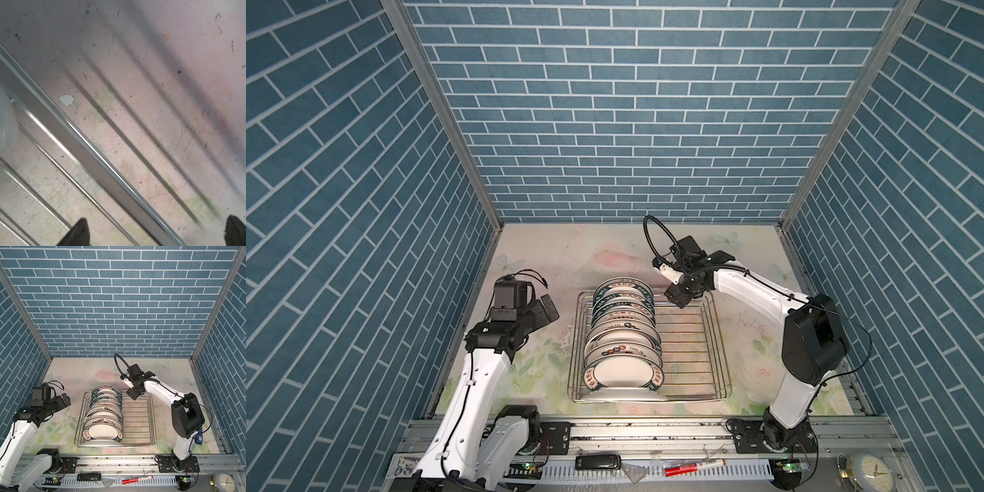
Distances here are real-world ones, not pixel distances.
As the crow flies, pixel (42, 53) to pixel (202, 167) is 18.0cm.
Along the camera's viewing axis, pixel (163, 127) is 18.5cm out.
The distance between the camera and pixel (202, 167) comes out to 18.9cm.
